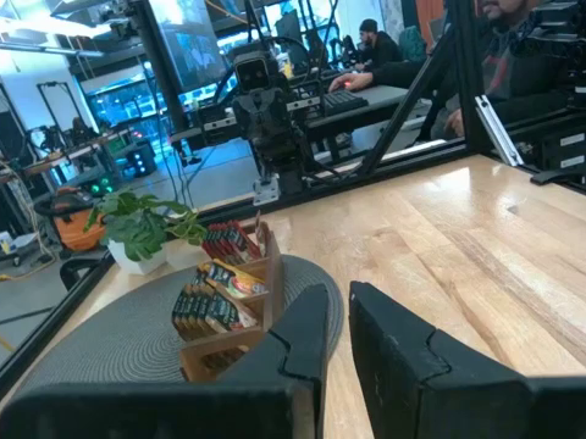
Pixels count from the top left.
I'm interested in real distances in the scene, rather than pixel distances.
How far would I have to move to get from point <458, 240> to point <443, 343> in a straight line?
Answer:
0.449m
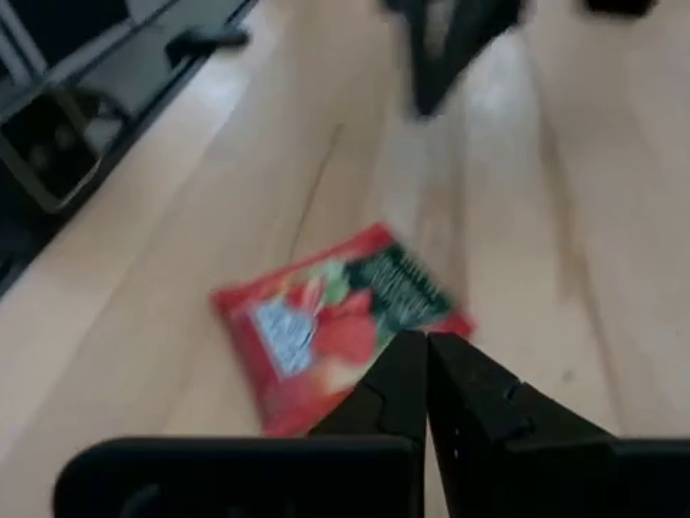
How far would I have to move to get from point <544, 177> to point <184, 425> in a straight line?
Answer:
0.187m
